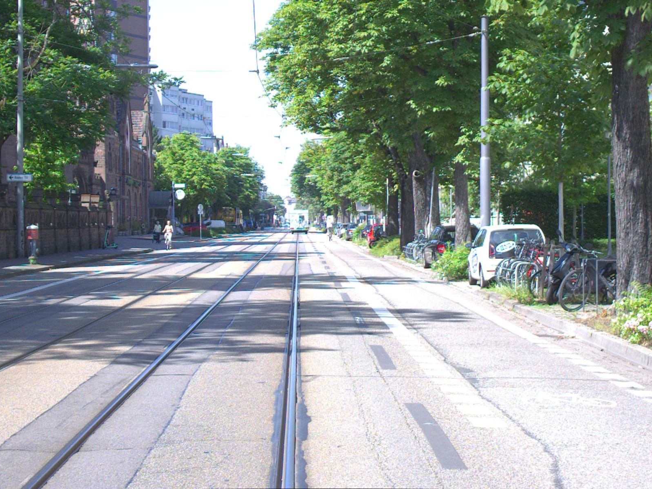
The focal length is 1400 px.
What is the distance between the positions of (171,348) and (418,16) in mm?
22479

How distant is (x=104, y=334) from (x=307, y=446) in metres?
9.71

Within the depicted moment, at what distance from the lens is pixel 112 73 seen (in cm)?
6085

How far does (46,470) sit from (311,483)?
173cm

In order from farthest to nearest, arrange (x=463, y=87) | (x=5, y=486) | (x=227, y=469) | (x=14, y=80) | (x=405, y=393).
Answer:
1. (x=14, y=80)
2. (x=463, y=87)
3. (x=405, y=393)
4. (x=227, y=469)
5. (x=5, y=486)

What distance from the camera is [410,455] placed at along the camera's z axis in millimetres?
9299

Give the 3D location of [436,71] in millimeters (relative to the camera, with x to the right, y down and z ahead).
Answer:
(3207, -5017, 40660)

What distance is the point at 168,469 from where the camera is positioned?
856 centimetres

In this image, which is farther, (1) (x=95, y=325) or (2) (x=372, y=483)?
(1) (x=95, y=325)

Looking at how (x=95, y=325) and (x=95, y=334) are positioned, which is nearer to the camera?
(x=95, y=334)

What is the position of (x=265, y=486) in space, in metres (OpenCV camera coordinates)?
(-0.35, 1.38, 8.00)

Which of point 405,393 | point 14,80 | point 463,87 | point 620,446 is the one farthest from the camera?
point 14,80

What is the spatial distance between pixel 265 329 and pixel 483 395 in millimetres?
7399

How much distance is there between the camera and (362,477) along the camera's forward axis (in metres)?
8.36

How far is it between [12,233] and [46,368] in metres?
38.0

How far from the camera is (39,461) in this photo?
29.2 feet

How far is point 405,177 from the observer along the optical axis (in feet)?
239

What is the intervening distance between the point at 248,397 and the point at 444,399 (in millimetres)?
1701

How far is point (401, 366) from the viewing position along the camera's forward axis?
14.9m

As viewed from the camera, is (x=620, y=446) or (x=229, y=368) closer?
(x=620, y=446)

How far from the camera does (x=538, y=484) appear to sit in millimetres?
8213

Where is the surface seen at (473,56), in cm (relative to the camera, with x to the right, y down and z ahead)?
(404, -513, 3828)

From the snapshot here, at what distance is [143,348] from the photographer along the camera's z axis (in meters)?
16.9
